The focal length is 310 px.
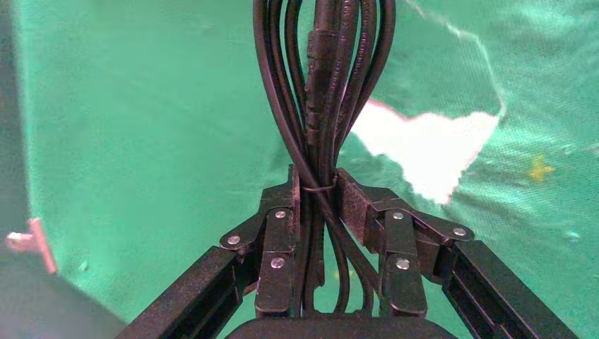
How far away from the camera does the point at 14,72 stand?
0.297 meters

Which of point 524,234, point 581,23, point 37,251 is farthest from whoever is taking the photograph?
point 37,251

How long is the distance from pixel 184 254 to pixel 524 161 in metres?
0.294

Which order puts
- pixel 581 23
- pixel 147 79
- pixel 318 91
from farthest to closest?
pixel 147 79 > pixel 581 23 > pixel 318 91

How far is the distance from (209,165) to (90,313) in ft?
1.023

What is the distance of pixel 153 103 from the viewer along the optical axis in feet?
0.848

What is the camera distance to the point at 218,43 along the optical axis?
0.222 metres

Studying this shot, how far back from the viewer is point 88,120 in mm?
288

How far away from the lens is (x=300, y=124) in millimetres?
137

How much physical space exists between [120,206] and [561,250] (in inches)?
14.57

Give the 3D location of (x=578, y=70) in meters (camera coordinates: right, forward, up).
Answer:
(0.145, 0.159, 0.054)

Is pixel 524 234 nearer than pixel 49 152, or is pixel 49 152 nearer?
pixel 524 234

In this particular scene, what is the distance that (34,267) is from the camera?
16.07 inches

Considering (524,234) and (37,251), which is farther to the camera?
(37,251)

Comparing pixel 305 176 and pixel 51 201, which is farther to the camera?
pixel 51 201

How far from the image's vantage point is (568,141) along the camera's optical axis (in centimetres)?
17.0

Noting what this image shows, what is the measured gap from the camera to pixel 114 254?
1.131 feet

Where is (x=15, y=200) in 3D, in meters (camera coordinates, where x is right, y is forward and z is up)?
(-0.346, 0.370, -0.033)

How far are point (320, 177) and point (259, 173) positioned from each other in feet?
0.372

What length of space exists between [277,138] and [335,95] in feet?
0.362

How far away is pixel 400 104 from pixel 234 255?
5.63 inches

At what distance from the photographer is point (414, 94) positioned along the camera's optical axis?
189 mm

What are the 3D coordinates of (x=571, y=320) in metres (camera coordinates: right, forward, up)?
(0.179, 0.202, -0.098)
